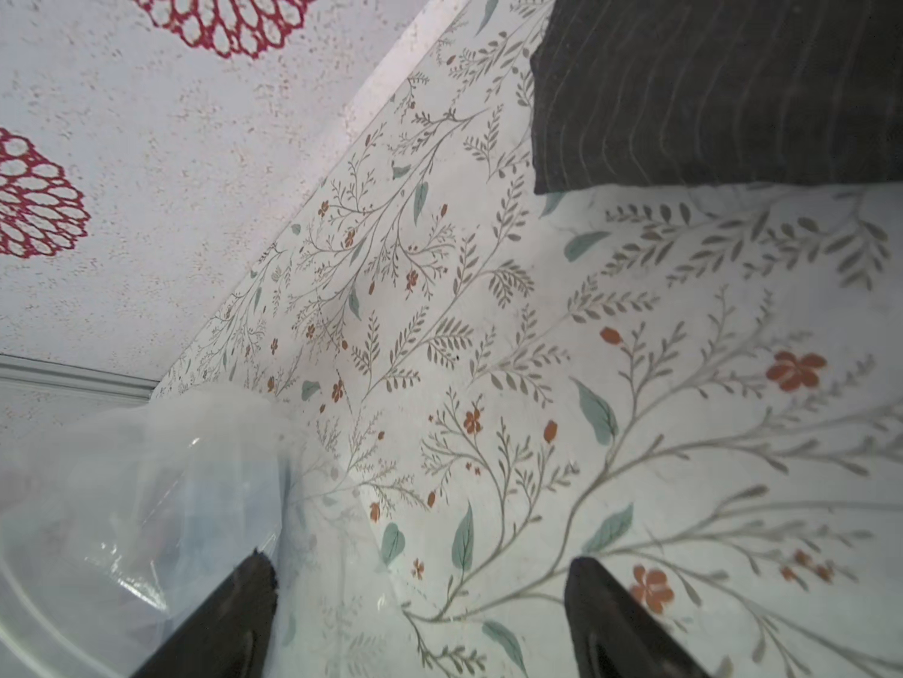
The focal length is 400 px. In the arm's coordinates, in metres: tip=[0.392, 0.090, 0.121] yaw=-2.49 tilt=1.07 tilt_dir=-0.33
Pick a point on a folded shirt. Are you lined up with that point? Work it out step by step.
Folded shirt: pixel (753, 95)
Going straight down, the gripper lands at: (611, 554)
Error right in the picture ≈ 0.084 m
Error up in the picture ≈ 0.143 m
Picture right, in the arm's axes = (cos(yaw), sin(yaw)) = (cos(-2.49), sin(-2.49)) = (-0.795, -0.606)
Picture up, in the arm's axes = (-sin(yaw), cos(yaw)) = (0.606, -0.795)
Move = error right · picture right + error up · picture up = 0.084 · (-0.795, -0.606) + 0.143 · (0.606, -0.795) = (0.020, -0.165) m
Goal = tip + move = (0.392, 0.090) + (0.020, -0.165) = (0.412, -0.075) m
Length of the move = √(0.020² + (-0.165)²) = 0.166 m
Lined up (within 0.02 m)? 0.166 ≥ 0.02, so no
